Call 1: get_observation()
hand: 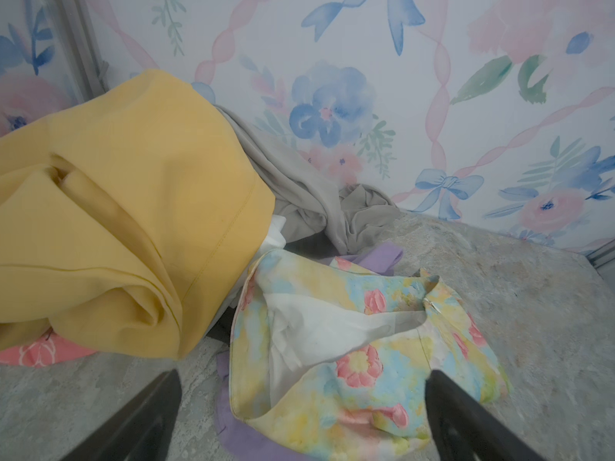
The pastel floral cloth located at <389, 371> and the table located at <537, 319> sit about 420 millimeters from each other.
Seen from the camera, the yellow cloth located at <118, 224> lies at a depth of 211 millimeters.
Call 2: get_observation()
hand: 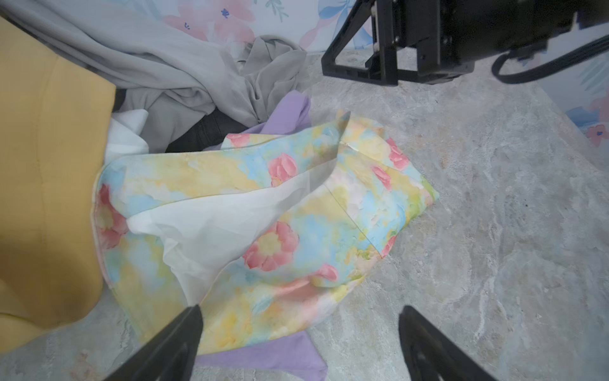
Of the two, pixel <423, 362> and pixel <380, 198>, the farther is pixel <380, 198>.
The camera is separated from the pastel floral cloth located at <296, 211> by 195 millimeters.
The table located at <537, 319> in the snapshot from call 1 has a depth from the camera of 492 millimeters.
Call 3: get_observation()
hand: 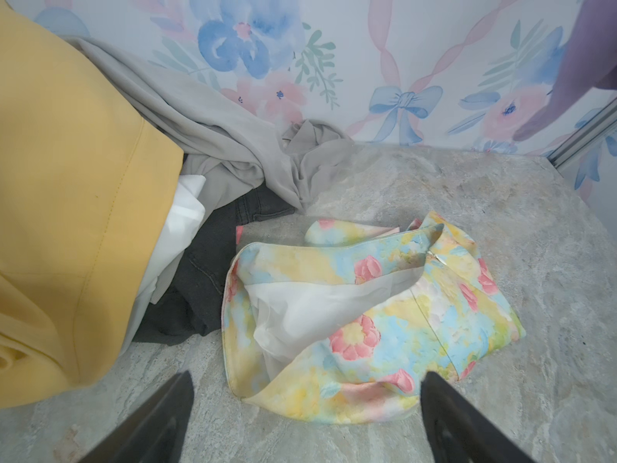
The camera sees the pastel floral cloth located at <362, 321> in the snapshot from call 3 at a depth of 244 millimeters.
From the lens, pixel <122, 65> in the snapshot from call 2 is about 204 millimeters away.
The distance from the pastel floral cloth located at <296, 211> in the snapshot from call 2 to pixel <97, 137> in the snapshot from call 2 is 171 millimeters.
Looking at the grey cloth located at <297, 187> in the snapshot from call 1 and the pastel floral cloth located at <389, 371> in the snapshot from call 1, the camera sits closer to the pastel floral cloth.
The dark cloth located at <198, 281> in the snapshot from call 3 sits 260 millimeters from the camera.
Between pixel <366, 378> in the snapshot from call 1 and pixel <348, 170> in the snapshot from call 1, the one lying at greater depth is pixel <348, 170> in the snapshot from call 1.
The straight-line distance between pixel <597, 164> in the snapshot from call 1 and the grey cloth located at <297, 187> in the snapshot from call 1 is 625 millimeters.
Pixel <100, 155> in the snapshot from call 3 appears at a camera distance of 188 millimeters.
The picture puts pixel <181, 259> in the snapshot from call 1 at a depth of 253 millimeters.
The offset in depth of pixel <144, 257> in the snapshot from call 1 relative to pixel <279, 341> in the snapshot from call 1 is -39 millimeters.
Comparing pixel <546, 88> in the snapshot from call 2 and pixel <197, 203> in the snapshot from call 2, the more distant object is pixel <546, 88> in the snapshot from call 2.
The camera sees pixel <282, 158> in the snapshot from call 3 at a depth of 359 millimeters.
